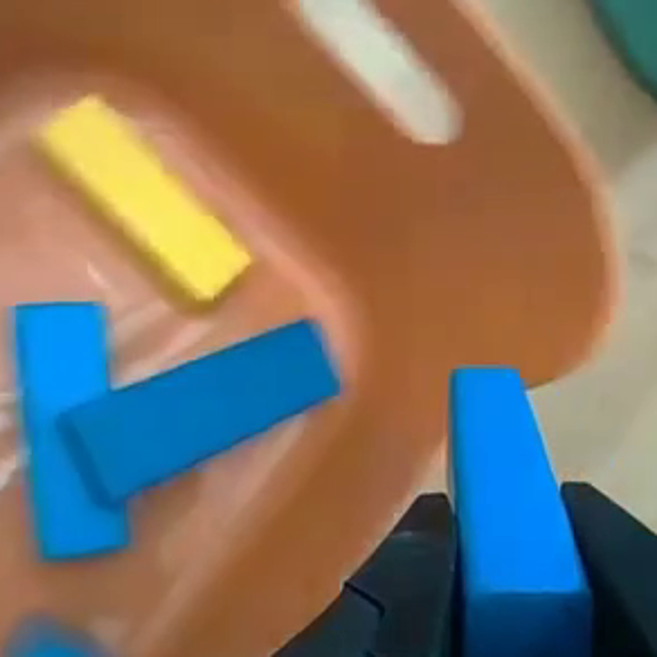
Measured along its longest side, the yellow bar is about 7 cm.
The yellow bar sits 23 cm from the camera.
